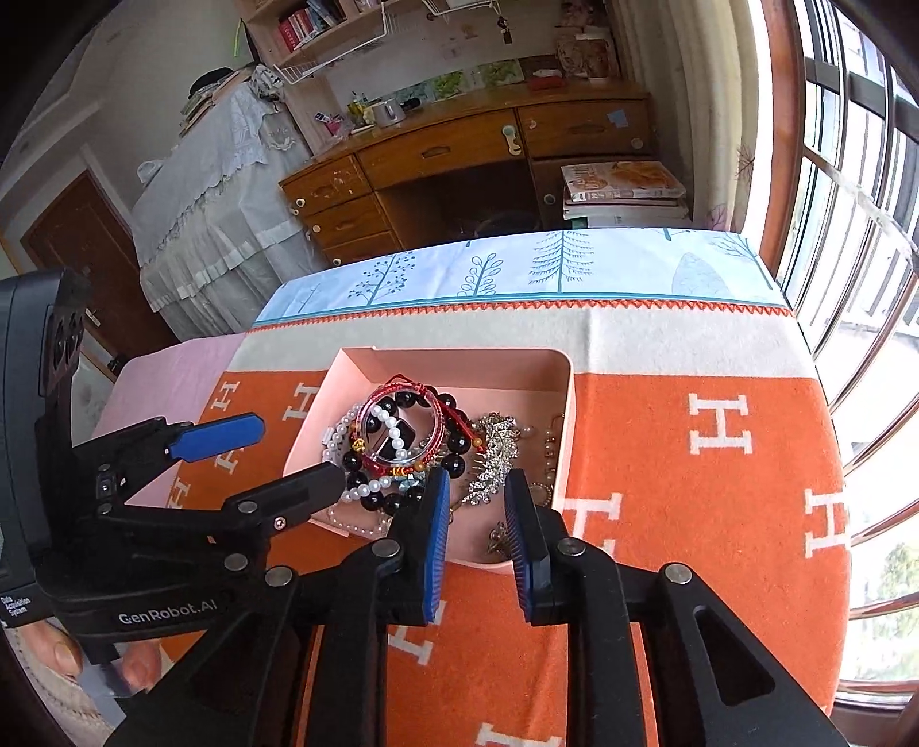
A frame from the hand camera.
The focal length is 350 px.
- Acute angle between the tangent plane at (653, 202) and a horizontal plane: 76°
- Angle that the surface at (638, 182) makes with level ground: 3°
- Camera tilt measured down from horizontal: 48°
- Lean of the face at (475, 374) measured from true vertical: 1°
